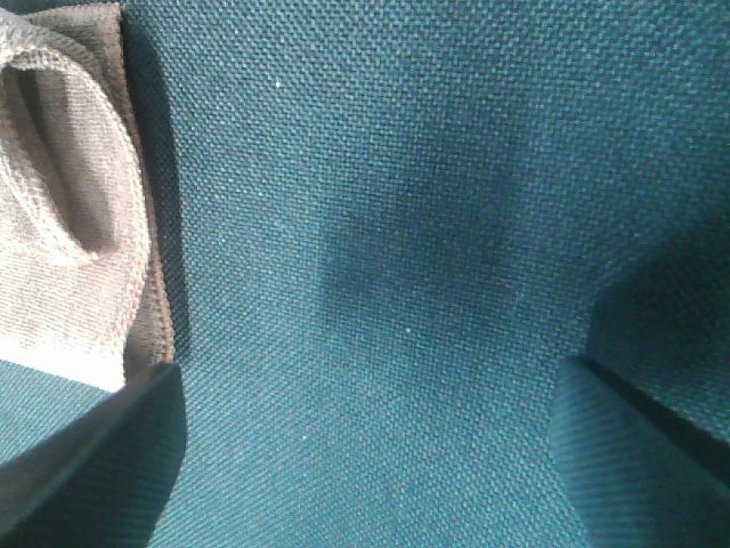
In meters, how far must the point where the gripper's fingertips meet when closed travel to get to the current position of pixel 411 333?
0.030

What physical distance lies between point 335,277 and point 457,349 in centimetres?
3.6

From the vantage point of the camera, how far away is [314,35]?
0.432 feet

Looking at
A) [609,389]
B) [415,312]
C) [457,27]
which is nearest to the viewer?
[609,389]

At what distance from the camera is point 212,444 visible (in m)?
0.183

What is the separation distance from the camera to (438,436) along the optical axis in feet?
0.501

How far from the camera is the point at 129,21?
0.150m

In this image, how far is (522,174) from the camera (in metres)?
0.126

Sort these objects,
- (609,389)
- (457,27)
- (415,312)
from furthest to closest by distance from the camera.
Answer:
(415,312) > (457,27) > (609,389)

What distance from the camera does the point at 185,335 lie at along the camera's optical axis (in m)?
0.174

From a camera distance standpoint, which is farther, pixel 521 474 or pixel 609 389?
pixel 521 474

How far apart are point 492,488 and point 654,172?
0.089m

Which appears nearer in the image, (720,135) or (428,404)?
(720,135)

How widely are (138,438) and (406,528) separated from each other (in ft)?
0.317

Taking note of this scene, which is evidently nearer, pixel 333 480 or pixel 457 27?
pixel 457 27

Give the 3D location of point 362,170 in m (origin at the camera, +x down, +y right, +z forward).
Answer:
(-0.020, -0.001, 0.136)

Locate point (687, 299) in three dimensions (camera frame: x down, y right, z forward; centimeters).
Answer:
(0.9, 6.6, 11.9)

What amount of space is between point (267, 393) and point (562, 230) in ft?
0.313

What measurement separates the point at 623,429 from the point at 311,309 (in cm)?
8.4

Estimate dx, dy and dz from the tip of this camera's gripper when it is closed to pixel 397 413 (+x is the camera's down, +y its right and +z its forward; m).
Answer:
(0.012, 0.008, 0.034)

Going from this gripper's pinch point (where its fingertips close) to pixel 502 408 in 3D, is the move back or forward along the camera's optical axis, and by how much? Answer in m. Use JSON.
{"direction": "forward", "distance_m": 0.023}

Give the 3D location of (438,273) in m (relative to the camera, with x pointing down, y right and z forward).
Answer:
(0.005, 0.018, 0.138)

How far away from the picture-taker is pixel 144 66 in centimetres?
15.2

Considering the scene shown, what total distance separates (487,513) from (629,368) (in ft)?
0.187

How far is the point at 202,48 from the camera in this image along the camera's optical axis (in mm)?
144

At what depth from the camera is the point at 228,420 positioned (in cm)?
17.7

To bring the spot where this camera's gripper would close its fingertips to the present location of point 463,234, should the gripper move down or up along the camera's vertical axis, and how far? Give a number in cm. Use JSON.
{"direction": "up", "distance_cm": 3.6}
